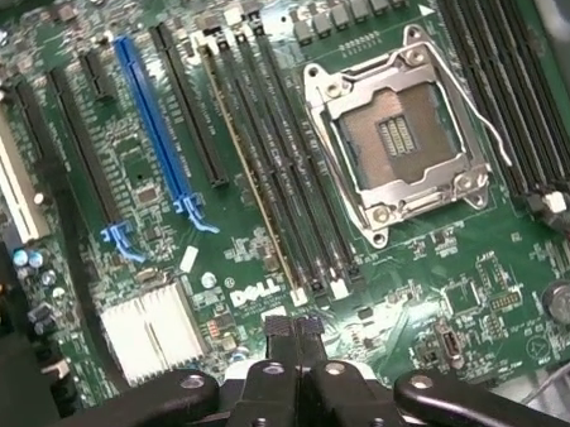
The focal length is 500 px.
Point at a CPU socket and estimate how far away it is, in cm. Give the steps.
Pixel: (389, 119)
Endpoints: (372, 60), (429, 210)
Span in pixels = sqrt((429 - 372)^2 + (210 - 60)^2) = 160 px
Actual span: about 8.3 cm
Distance = focal length * actual span / span in pixels = 500 * 8.3 / 160 = 25.9 cm
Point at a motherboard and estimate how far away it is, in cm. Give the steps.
Pixel: (297, 111)
Endpoints: (12, 259), (553, 58)
Span in pixels = sqrt((553 - 12)^2 + (259 - 58)^2) = 577 px
Actual span: about 30.7 cm
Distance = focal length * actual span / span in pixels = 500 * 30.7 / 577 = 26.6 cm
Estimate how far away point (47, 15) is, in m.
0.270
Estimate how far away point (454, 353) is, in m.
0.253
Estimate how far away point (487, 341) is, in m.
0.264
